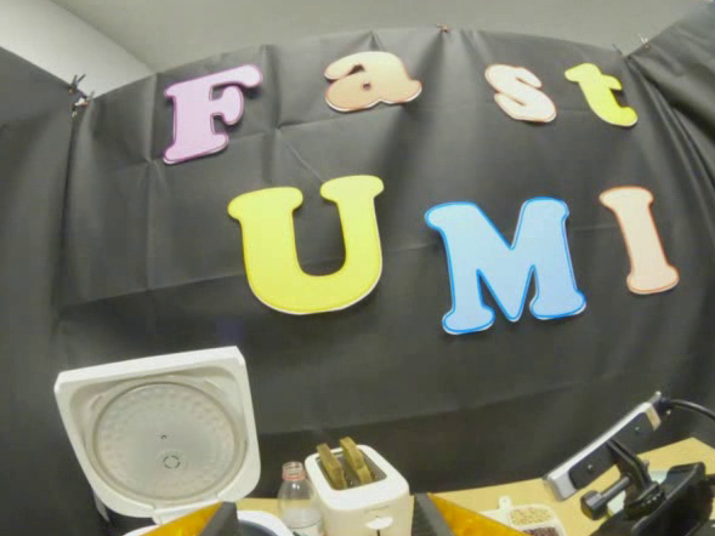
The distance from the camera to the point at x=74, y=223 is 34.5in.
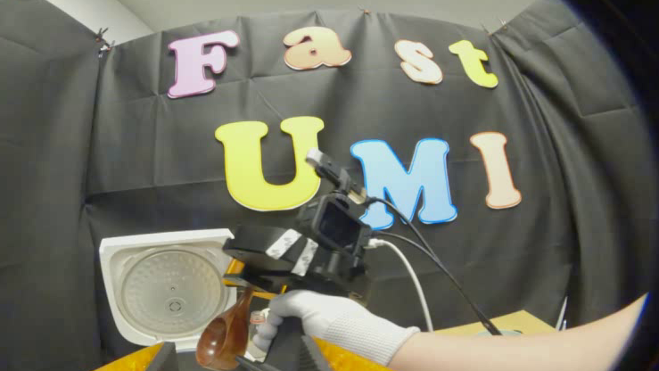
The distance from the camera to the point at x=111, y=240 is 14.2in.
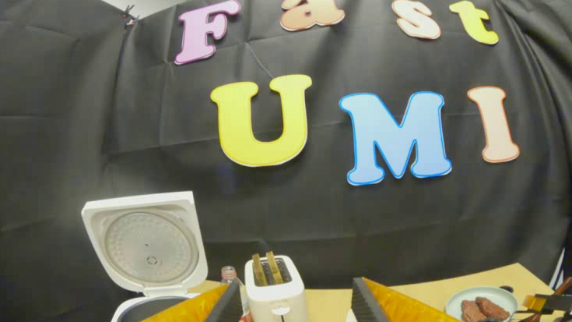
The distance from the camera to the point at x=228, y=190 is 33.3in.
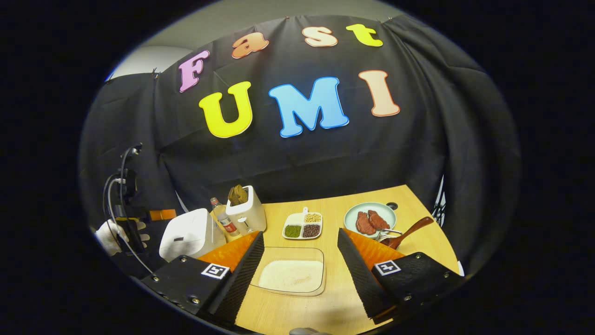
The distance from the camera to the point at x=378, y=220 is 18.6in.
